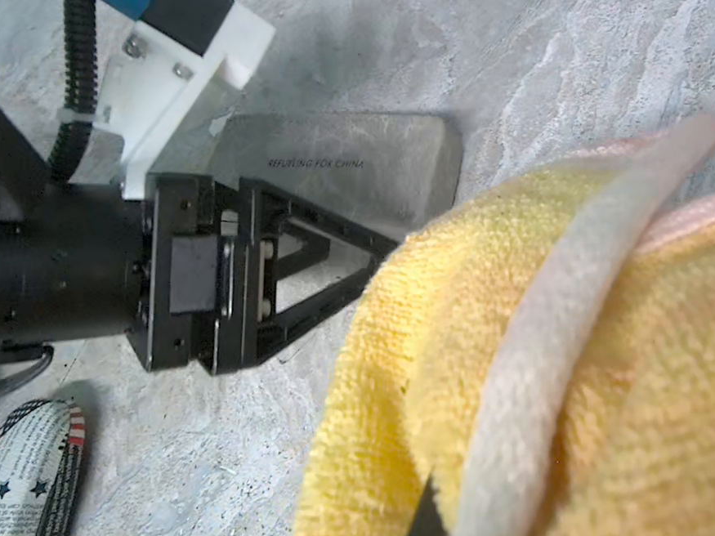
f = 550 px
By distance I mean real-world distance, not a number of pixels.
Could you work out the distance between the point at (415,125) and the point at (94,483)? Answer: 10.3 inches
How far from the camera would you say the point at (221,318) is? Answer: 9.1 inches
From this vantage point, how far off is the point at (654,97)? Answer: 10.9 inches
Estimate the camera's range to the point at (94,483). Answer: 14.5 inches
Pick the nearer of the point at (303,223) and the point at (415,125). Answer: The point at (303,223)
